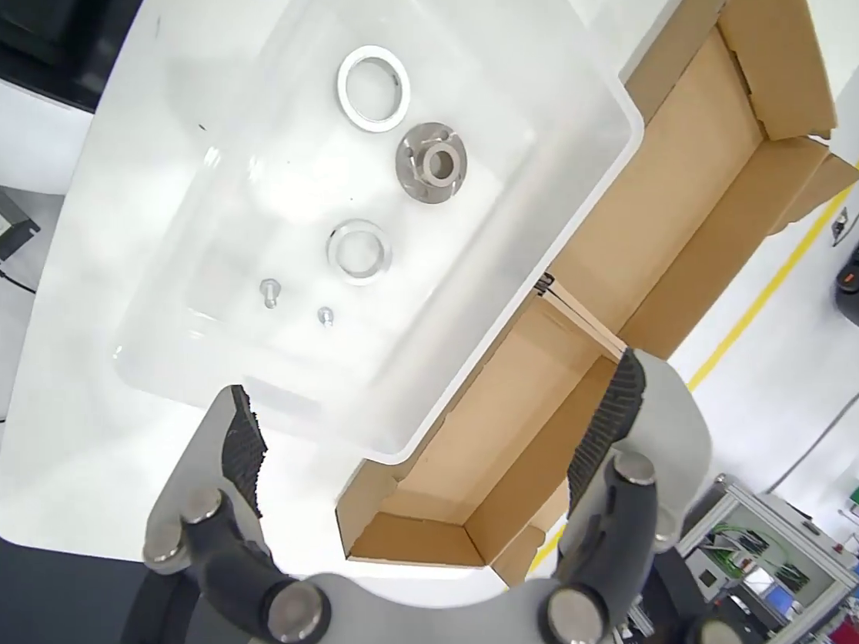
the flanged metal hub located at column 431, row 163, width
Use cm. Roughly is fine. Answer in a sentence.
In reality, the flanged metal hub located at column 431, row 163 is 5 cm wide.
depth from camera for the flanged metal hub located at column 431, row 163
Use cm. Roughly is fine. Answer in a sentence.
The flanged metal hub located at column 431, row 163 appears at a camera distance of 26 cm.
